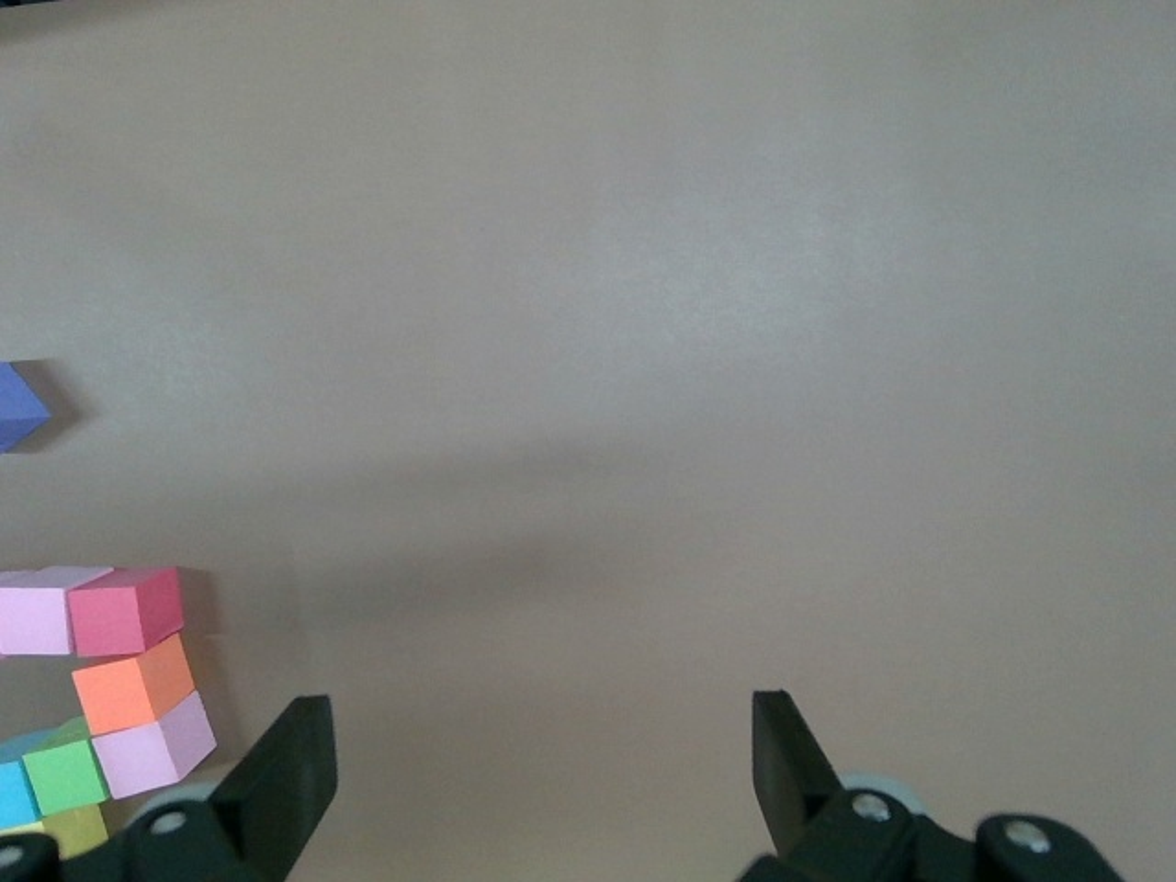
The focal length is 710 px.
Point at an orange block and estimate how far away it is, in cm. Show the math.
Position in the image: (124, 693)
Edges: (125, 658), (149, 722)
Size in the image = √((149 − 125)² + (722 − 658)²) = 68 px
Physical size ≈ 6.0 cm
Distance = focal length × physical size / size in the image = 710 × 6.0 / 68 = 62.6 cm
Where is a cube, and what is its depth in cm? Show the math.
Position in the image: (129, 607)
Edges: (121, 569), (130, 653)
Size in the image = √((130 − 121)² + (653 − 569)²) = 84 px
Physical size ≈ 7.7 cm
Distance = focal length × physical size / size in the image = 710 × 7.7 / 84 = 65.1 cm
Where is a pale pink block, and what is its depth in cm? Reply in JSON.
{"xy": [144, 757], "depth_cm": 61.8}
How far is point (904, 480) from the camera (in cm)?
62.5
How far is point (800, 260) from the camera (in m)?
0.605
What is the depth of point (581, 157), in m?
0.601
